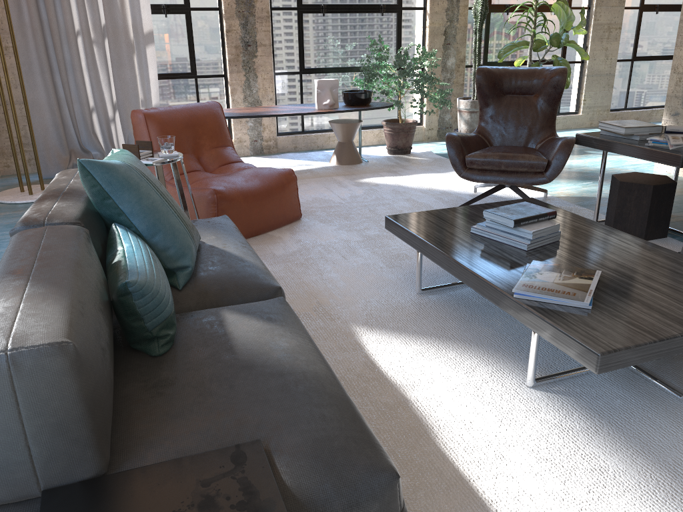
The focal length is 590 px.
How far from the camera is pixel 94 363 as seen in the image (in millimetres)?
1171

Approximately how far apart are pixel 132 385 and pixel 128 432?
0.19 metres

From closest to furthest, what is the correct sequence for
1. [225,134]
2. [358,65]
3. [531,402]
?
[531,402] < [225,134] < [358,65]

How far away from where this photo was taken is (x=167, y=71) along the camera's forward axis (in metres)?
5.80

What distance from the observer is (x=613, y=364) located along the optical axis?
1.72 meters

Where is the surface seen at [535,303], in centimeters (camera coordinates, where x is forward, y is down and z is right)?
(202, 16, 66)

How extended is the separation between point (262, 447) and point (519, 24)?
6.90 meters

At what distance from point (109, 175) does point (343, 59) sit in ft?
16.0

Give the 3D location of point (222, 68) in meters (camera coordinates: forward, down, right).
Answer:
(5.96, -1.89, -1.20)

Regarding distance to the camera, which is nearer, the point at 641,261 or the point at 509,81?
the point at 641,261

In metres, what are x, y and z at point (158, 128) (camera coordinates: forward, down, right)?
(3.75, -0.81, -1.16)

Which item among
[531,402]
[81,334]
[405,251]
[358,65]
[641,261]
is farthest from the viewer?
[358,65]

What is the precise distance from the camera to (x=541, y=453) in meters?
1.76

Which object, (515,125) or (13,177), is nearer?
(515,125)

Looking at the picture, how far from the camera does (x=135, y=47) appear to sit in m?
5.45

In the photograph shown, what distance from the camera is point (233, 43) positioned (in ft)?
19.2

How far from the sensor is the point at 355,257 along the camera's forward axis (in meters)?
3.32

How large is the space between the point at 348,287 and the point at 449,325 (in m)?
0.60

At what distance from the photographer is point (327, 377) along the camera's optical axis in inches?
60.3

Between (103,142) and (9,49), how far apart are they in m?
1.09

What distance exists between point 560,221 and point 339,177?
2.57m

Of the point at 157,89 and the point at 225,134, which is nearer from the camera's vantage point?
the point at 225,134

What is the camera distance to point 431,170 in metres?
5.38
